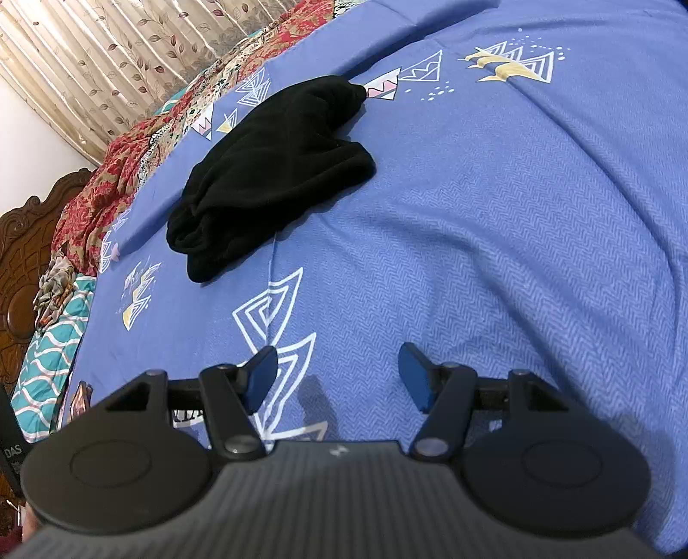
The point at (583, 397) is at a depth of 0.077 metres.
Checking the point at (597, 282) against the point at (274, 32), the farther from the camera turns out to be the point at (274, 32).
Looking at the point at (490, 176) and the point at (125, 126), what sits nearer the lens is the point at (490, 176).
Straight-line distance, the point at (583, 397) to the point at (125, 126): 1.671 metres.
